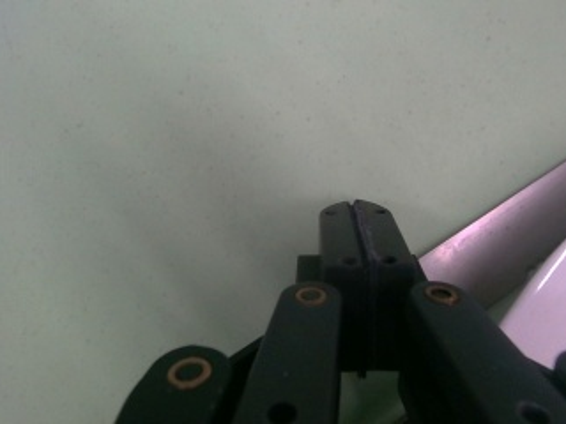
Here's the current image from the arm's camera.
[request] Range to pixel <370, 184>? Give it in m. Digits only.
[reply] 0.110
[request] Tell me the distance from the viewpoint to pixel <255, 147>. Give it in m. Digits only.
[reply] 0.118
[request] Pixel <115, 198> to pixel <359, 184>, how far? Give it in m. Digits only.
[reply] 0.078
[request] Depth estimate for pixel <115, 198>, please. Give it in m. Digits only.
[reply] 0.128
[request] Distance, pixel <370, 184> to pixel <243, 246>? Give it in m. Digits only.
[reply] 0.042
[request] Between pixel <144, 347> and pixel <99, 138>, what's the distance? Give it in m. Digits only.
[reply] 0.068
[request] I need to know if pixel <359, 184> is closer than 0.16m to the camera. (yes/no)
[reply] yes
[request] Along the viewing direction, how far away is pixel <243, 246>? Give it in m. Digits only.
[reply] 0.118
